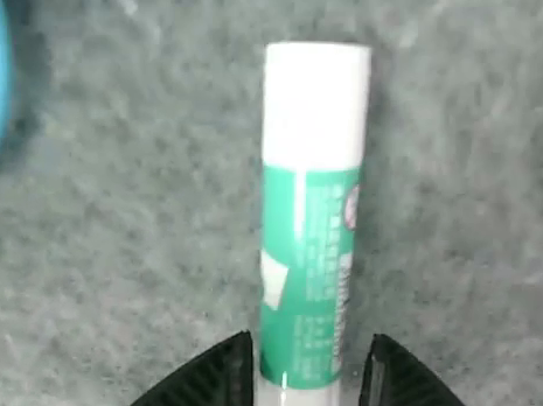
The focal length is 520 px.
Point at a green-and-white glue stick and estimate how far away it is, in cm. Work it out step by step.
Location: (308, 233)
Edges: (260, 236), (353, 240)
Size in the image = sqrt((353 - 260)^2 + (240 - 236)^2) = 93 px
True size ≈ 1.9 cm
Depth = focal length * true size / size in the image = 520 * 1.9 / 93 = 10.6 cm
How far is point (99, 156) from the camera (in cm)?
11.6
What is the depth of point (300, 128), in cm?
9.4
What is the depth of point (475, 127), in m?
0.12
